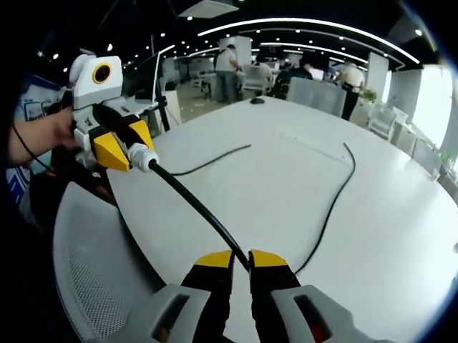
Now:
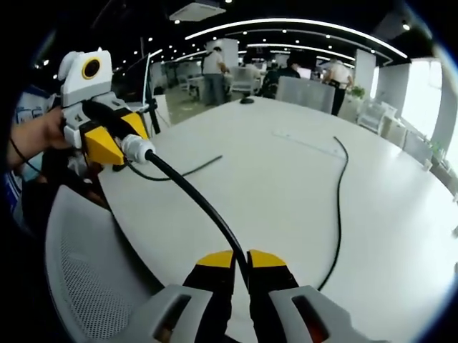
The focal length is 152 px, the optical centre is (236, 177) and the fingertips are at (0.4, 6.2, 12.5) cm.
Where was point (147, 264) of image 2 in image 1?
[149, 260]
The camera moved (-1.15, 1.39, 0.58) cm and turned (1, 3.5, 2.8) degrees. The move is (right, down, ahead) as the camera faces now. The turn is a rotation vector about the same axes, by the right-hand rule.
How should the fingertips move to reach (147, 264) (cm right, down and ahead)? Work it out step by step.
Match in image 1: (149, 260)
Lens distortion: too large to triangulate
Estimated depth: about 20.5 cm
Right of the camera: about -16.0 cm
Down from the camera: about 15.6 cm
From the fingertips = (right, down, depth) - fingertips = (-16.0, 15.6, 20.5) - (0.4, 6.2, 12.5) = (-16.4, 9.4, 8.0) cm
Would the fingertips close on that exact spot? no
